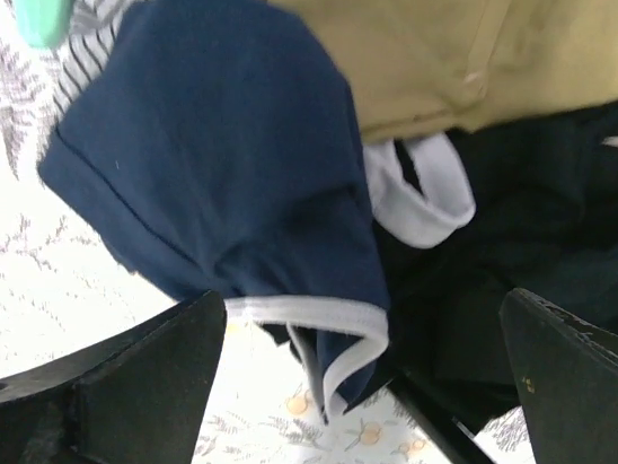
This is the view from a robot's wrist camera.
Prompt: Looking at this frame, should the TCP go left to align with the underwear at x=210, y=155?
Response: Yep

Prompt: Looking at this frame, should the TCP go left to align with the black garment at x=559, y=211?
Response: Nope

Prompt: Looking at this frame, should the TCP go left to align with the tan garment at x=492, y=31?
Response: Nope

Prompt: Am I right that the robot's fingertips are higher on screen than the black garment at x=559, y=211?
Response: Nope.

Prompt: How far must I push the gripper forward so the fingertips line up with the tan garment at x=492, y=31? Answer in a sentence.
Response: Moving straight along its axis, the tool tip reaches the level of the tan garment at x=492, y=31 after 123 millimeters.

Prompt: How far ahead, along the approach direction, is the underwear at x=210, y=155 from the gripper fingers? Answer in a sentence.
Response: Measured along the approach axis, the fingertips are short of the underwear at x=210, y=155 by 32 millimeters.

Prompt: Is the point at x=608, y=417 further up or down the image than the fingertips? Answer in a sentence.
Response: In the image, the point at x=608, y=417 appears further down.

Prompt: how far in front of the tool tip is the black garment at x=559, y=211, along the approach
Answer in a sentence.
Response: Only counting the approach direction, the black garment at x=559, y=211 is forward of the fingertip plane by 58 millimeters.

